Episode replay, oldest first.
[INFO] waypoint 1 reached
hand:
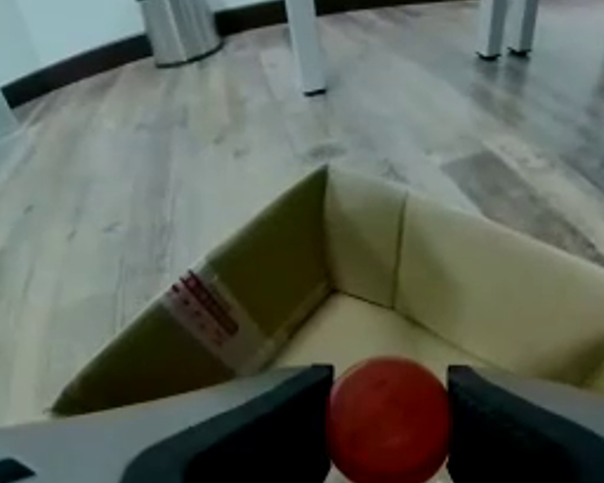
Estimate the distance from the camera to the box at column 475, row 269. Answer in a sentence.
The distance from the camera to the box at column 475, row 269 is 10.2 inches.
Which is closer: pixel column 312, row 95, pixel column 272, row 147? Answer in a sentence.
Of pixel column 312, row 95 and pixel column 272, row 147, the shallower in depth is pixel column 272, row 147.
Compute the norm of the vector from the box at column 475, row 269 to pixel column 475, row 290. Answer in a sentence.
A string stretched from the box at column 475, row 269 to pixel column 475, row 290 would measure 0.9 inches.
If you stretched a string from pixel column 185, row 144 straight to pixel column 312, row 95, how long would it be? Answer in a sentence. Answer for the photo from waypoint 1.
The distance separating pixel column 185, row 144 and pixel column 312, row 95 is roughly 11.5 inches.
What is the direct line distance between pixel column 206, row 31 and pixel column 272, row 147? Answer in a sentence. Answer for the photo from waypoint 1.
Pixel column 206, row 31 and pixel column 272, row 147 are 28.4 inches apart.
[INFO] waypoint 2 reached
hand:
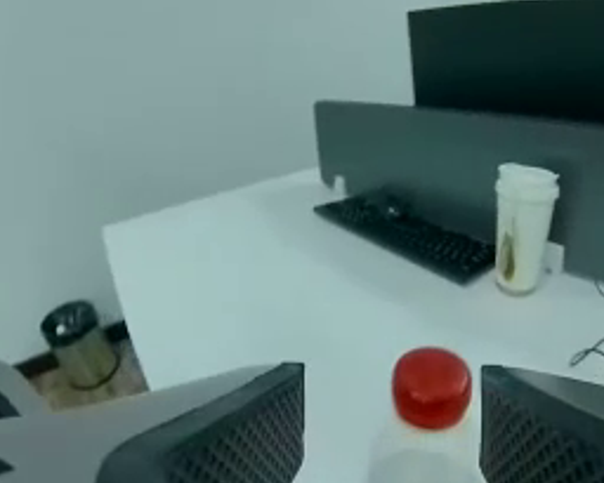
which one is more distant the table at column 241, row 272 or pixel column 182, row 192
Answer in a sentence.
Of the table at column 241, row 272 and pixel column 182, row 192, the more remote from the camera is pixel column 182, row 192.
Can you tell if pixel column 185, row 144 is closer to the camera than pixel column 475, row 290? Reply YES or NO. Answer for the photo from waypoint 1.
NO
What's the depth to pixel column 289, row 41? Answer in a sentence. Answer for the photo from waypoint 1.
Measured from the camera, pixel column 289, row 41 is 42.7 inches away.
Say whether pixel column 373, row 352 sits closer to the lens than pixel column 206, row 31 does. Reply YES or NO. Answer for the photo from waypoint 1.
YES
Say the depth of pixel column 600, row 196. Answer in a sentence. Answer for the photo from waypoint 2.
From the look of it, pixel column 600, row 196 is 15.9 inches from the camera.
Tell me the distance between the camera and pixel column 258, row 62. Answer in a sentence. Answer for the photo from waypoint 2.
The z-distance from the camera to pixel column 258, row 62 is 64.6 inches.
